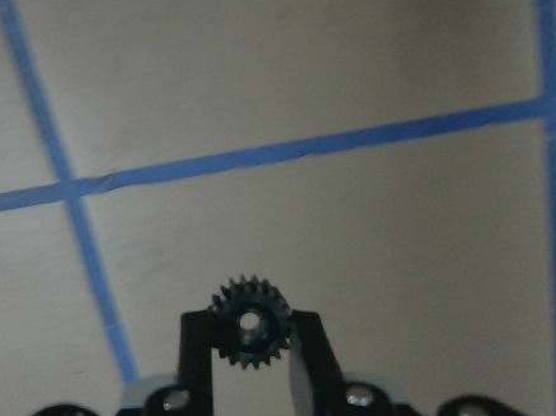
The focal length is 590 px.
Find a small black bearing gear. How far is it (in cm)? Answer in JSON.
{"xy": [249, 312], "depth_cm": 15.8}
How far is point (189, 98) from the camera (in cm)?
28.7
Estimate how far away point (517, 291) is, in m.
0.311
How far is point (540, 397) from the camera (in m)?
0.332
